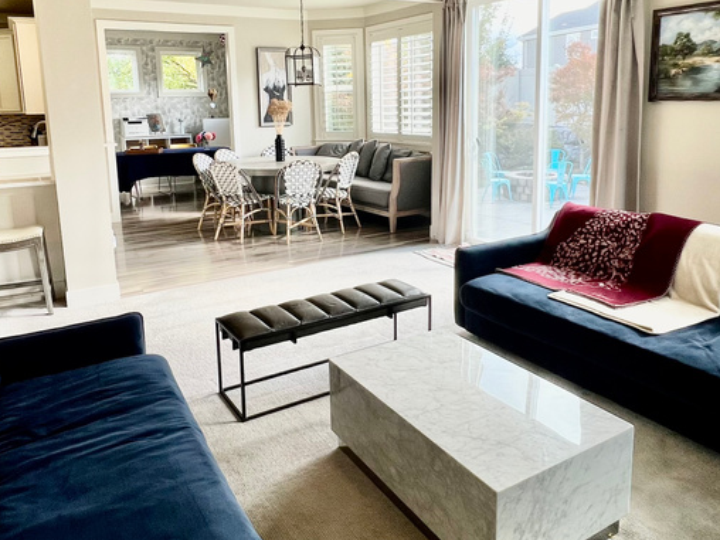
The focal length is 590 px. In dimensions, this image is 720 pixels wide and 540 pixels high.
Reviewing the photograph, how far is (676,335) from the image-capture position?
261 cm

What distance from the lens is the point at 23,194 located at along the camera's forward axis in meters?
4.28

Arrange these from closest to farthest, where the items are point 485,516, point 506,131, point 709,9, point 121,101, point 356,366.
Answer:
1. point 485,516
2. point 356,366
3. point 709,9
4. point 506,131
5. point 121,101

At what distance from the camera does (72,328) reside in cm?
240

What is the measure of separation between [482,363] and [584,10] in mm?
3112

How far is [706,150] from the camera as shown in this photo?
11.5ft

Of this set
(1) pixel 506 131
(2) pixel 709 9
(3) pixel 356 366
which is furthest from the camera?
(1) pixel 506 131

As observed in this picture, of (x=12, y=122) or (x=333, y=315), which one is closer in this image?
(x=333, y=315)

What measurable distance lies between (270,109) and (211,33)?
1424 mm

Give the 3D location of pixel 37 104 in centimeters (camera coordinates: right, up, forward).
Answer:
(-340, 178, 614)

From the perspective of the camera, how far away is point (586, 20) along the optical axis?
417 centimetres

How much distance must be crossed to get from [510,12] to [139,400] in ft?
14.1

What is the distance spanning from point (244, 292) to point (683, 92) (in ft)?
10.8

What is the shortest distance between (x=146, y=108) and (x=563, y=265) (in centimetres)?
763

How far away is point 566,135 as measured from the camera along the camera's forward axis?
4.54m

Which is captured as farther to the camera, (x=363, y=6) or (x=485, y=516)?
(x=363, y=6)

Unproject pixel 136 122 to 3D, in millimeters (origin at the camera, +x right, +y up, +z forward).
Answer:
(-3219, 2178, 8406)

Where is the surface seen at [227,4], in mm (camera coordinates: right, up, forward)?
(-1555, 3142, 6633)

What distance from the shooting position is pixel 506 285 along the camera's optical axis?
10.8 ft

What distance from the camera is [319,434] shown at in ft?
8.85

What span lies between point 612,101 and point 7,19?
249 inches

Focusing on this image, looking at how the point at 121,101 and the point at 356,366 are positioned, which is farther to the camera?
the point at 121,101

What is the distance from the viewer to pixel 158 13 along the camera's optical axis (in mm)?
7524
